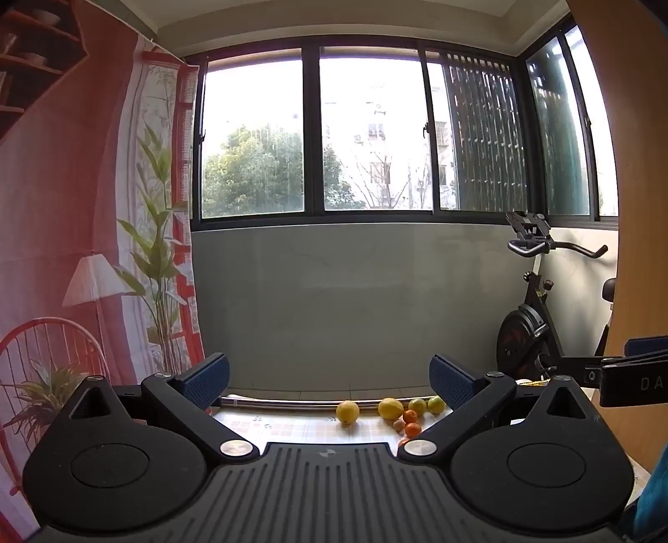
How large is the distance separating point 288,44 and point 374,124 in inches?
32.94

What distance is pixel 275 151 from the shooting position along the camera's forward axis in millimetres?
1783

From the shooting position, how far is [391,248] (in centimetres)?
167.1

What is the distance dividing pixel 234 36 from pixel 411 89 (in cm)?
121.2

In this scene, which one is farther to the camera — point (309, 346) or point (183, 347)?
point (309, 346)

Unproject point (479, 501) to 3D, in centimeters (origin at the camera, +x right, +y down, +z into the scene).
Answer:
(2.7, 4.0, 4.1)

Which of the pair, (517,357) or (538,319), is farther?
(517,357)

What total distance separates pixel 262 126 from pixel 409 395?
1.861 metres

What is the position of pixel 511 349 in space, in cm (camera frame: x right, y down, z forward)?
(97.9, 35.7, 143.6)

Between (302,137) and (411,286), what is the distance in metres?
1.100

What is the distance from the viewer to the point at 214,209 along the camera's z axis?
1.849 m

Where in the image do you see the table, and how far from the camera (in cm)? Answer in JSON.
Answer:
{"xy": [292, 426], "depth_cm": 68.9}

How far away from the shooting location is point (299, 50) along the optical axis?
1.661 m

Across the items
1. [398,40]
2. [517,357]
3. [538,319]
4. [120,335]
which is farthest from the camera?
[398,40]

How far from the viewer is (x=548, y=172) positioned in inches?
63.08

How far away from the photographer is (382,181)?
70.03 inches

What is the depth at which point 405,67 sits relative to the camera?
1.649 meters

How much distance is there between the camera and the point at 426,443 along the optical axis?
0.061 meters
